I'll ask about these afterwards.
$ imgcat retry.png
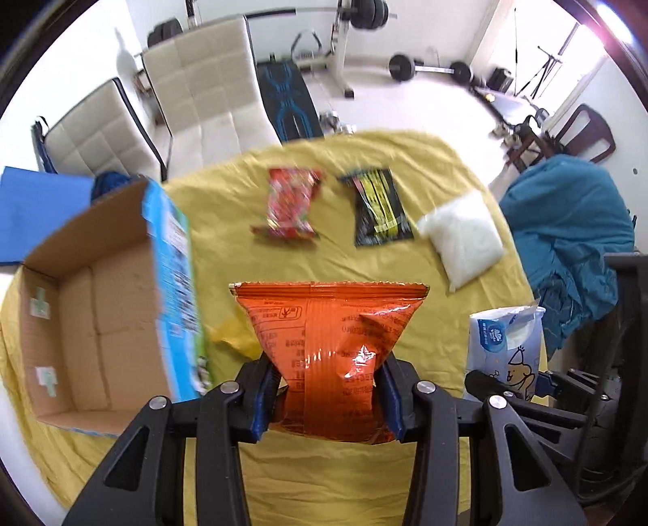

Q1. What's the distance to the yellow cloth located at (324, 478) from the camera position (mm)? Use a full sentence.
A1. In this image, the depth of the yellow cloth located at (324, 478) is roughly 235 millimeters.

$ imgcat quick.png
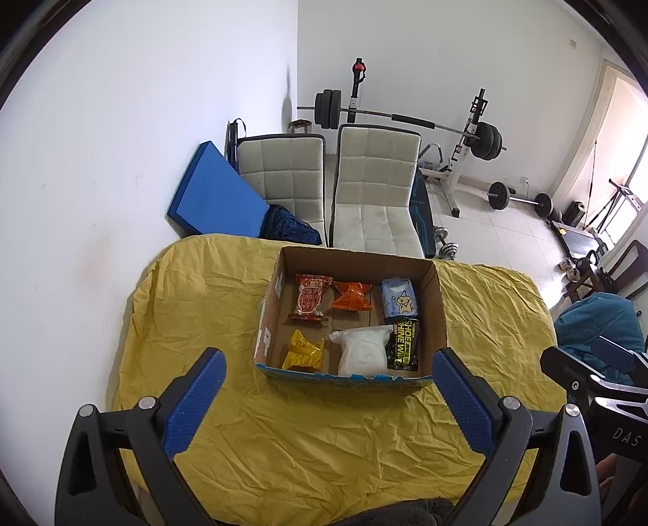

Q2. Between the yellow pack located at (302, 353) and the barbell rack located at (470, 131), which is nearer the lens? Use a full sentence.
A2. In this photo, of the barbell rack located at (470, 131) and the yellow pack located at (302, 353), the one closer to the camera is the yellow pack.

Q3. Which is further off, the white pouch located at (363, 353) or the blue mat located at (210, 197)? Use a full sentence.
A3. Comparing how far the white pouch located at (363, 353) and the blue mat located at (210, 197) are from the camera, the farther is the blue mat.

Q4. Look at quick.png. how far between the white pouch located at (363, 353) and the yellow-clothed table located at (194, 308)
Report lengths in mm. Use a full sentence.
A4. In the real scene, the white pouch located at (363, 353) and the yellow-clothed table located at (194, 308) are separated by 378 millimeters, point to point.

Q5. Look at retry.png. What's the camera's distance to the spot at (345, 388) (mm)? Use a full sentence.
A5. From where the picture was taken, the spot at (345, 388) is about 81 millimeters away.

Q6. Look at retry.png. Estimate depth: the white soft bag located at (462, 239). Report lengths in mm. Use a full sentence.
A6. The white soft bag located at (462, 239) sits 280 millimeters from the camera.

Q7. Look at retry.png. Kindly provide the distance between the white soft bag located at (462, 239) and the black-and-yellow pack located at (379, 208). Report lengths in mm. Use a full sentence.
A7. distance from the white soft bag located at (462, 239) to the black-and-yellow pack located at (379, 208) is roughly 119 millimeters

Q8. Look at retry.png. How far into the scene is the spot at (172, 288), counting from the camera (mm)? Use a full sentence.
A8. Relative to the camera, the spot at (172, 288) sits at a depth of 205 millimeters.

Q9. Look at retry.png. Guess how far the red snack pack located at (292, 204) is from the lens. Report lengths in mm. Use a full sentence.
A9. From the lens, the red snack pack located at (292, 204) is about 308 millimeters away.

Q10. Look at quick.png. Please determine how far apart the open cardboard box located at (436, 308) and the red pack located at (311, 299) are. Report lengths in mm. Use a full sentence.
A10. Measured point to point, the open cardboard box located at (436, 308) and the red pack located at (311, 299) are 256 millimeters apart.

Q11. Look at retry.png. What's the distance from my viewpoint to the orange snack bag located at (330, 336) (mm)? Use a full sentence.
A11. In camera coordinates, the orange snack bag located at (330, 336) has a depth of 91 millimeters.

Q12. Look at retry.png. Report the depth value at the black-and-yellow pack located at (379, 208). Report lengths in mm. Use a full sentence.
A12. The picture puts the black-and-yellow pack located at (379, 208) at a depth of 326 millimeters.

